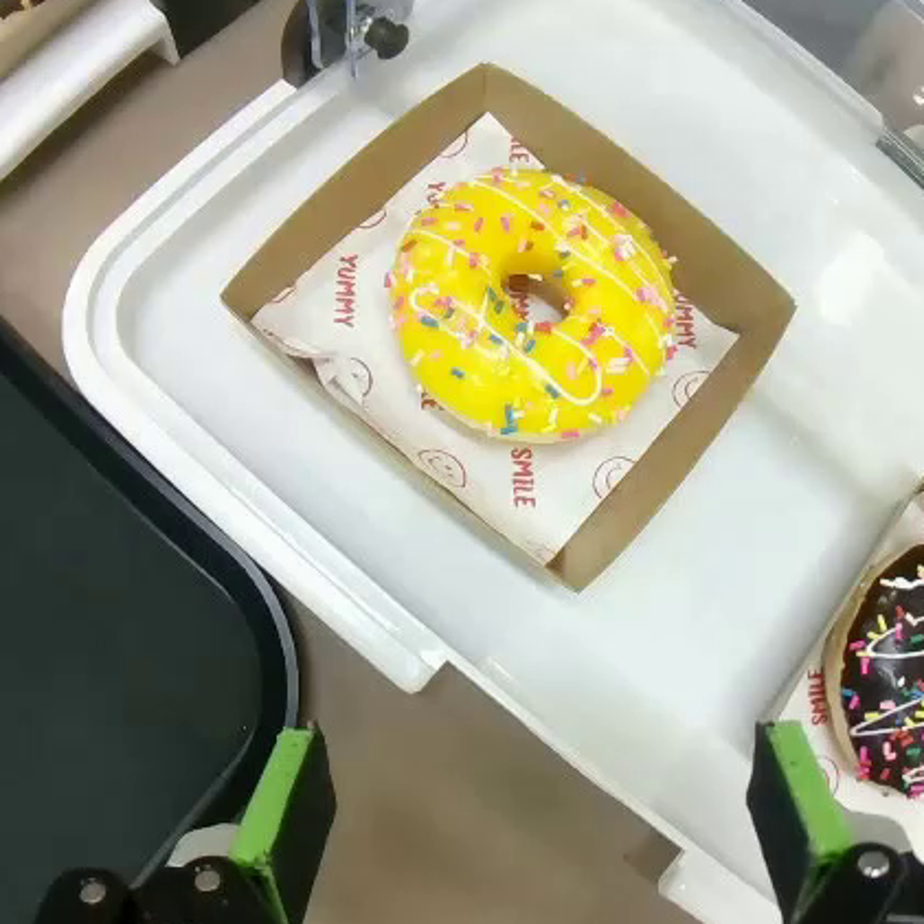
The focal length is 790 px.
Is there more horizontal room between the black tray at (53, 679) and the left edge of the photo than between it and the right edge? No
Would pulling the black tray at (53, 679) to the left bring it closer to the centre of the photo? No
